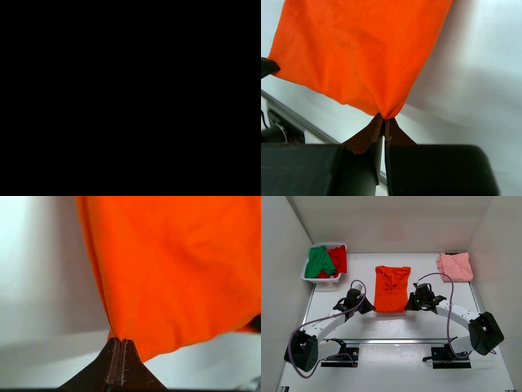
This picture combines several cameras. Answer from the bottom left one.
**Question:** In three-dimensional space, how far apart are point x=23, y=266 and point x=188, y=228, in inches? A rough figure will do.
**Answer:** It comes to 6 in.

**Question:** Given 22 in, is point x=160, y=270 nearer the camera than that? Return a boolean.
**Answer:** True

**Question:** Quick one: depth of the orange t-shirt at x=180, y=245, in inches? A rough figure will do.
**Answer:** Around 10 in.

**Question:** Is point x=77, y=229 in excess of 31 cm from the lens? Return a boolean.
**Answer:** False

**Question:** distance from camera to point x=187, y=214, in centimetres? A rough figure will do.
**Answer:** That's 26 cm.

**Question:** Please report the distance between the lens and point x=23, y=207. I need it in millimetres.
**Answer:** 171 mm or so.

